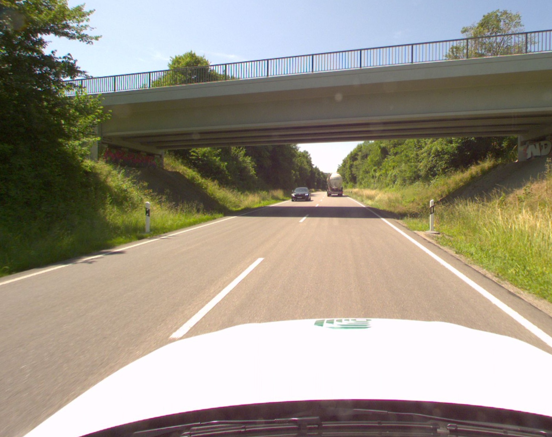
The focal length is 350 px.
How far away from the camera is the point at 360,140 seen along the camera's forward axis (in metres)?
24.7

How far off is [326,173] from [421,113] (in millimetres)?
37677

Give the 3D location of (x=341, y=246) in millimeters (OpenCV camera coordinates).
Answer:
(1679, 696, 8773)

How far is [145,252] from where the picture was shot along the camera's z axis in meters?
9.25

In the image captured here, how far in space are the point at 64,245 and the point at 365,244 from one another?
7778 millimetres

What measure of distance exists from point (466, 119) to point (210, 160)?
24.3m

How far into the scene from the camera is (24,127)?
14436 mm

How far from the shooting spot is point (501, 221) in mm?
8698

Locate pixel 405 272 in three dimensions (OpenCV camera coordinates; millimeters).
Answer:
(2287, 936, 5997)

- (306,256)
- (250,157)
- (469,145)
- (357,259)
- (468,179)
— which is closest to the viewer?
(357,259)

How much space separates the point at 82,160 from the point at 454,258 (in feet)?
56.0

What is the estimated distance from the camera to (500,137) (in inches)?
937

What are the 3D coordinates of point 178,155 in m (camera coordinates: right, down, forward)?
(-9.06, -6.13, 35.99)

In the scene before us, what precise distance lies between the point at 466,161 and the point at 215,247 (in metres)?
23.9

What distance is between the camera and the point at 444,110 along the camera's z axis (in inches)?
633

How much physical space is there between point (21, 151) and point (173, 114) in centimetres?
994

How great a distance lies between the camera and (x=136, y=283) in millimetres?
6316

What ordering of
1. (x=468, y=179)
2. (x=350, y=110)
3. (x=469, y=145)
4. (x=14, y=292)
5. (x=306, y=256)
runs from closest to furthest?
(x=14, y=292)
(x=306, y=256)
(x=350, y=110)
(x=468, y=179)
(x=469, y=145)

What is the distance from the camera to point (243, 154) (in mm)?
49597

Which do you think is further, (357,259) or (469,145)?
(469,145)

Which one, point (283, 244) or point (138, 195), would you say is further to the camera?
point (138, 195)

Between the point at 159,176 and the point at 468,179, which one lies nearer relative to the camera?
the point at 468,179

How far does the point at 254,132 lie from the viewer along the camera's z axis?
22655 mm
